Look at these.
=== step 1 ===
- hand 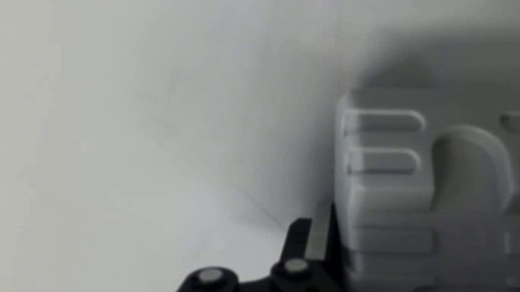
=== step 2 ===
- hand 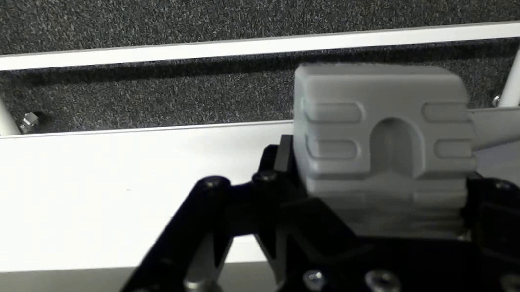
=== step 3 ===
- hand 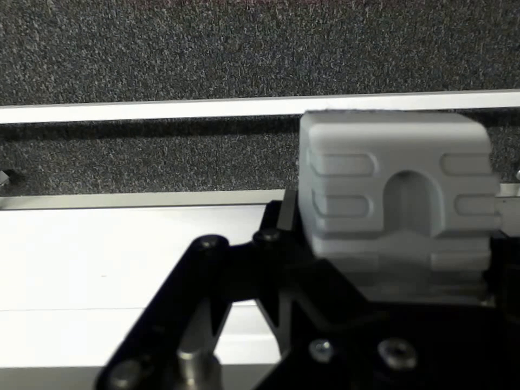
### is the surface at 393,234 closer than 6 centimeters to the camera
Nope.

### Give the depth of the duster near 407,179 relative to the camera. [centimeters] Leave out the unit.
13.2

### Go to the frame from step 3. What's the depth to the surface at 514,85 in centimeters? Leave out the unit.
79.1

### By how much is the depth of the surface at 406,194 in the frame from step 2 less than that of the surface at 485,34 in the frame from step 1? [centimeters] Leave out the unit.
3.0

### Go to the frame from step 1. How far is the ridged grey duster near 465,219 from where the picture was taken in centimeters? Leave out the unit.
12.7

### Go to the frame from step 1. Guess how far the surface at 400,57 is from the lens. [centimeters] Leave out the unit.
16.0

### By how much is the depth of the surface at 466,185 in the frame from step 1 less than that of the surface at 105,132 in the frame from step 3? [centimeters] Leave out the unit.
77.6

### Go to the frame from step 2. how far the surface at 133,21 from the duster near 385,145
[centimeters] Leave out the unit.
82.9

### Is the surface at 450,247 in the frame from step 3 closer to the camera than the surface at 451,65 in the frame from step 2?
Yep.

